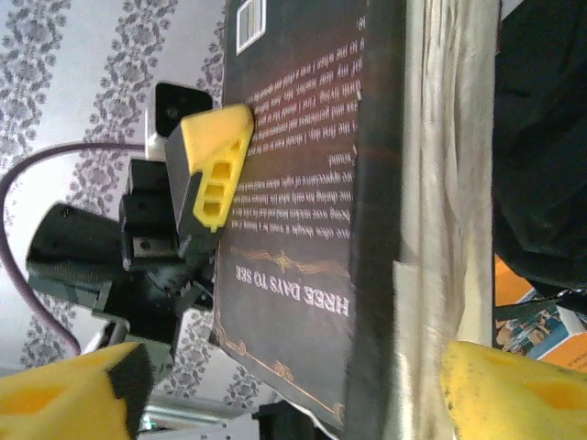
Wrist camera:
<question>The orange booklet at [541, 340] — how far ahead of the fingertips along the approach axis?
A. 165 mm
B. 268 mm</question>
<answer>A. 165 mm</answer>
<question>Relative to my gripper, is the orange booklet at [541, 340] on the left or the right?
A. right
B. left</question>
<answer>A. right</answer>
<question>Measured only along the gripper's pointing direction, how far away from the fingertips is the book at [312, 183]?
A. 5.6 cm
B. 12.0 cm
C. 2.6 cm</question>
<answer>A. 5.6 cm</answer>
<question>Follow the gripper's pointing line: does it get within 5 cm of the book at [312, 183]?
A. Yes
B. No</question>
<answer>A. Yes</answer>
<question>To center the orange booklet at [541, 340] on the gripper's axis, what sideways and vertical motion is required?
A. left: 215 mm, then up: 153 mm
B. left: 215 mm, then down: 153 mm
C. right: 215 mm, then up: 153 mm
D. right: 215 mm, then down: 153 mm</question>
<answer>D. right: 215 mm, then down: 153 mm</answer>
